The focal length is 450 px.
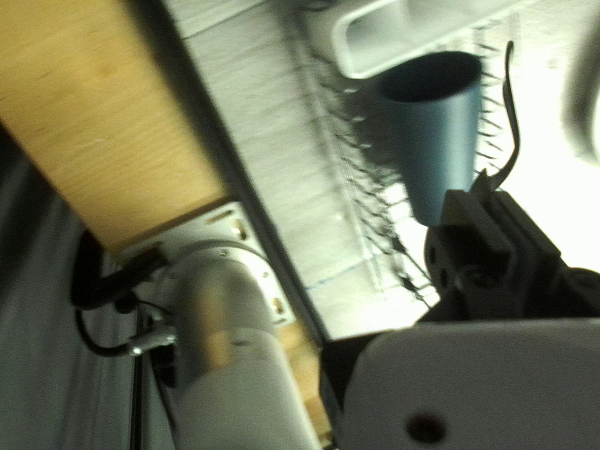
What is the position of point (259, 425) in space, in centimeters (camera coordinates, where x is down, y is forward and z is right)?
(13.9, 31.1, -2.8)

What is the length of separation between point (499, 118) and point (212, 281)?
1.079 feet

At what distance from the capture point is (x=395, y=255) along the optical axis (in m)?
0.512

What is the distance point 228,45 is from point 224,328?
23.1cm

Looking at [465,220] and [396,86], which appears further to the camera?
[396,86]

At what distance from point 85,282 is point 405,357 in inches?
16.26

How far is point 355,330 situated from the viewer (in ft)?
1.848

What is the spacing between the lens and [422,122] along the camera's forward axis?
0.399 meters

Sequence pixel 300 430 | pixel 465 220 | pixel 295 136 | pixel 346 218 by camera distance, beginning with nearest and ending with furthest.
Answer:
pixel 465 220
pixel 300 430
pixel 295 136
pixel 346 218

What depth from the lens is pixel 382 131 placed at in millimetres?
426

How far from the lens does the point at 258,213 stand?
430mm

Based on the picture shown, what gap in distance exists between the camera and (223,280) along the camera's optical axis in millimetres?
432

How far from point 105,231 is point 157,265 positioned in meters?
0.057

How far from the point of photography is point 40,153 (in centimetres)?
35.1

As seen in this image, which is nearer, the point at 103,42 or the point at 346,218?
the point at 103,42

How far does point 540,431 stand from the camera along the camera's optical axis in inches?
2.49

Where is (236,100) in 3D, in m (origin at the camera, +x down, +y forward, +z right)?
(-0.103, 0.370, -0.052)

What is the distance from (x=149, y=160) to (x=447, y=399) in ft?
1.157

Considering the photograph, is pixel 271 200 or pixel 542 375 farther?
pixel 271 200

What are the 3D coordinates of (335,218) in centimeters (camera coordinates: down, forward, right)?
(-0.7, 46.0, 3.6)

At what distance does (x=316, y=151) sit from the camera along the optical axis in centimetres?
41.5

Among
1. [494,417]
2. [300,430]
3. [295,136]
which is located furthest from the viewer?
[295,136]

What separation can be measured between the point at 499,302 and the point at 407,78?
33.8 cm
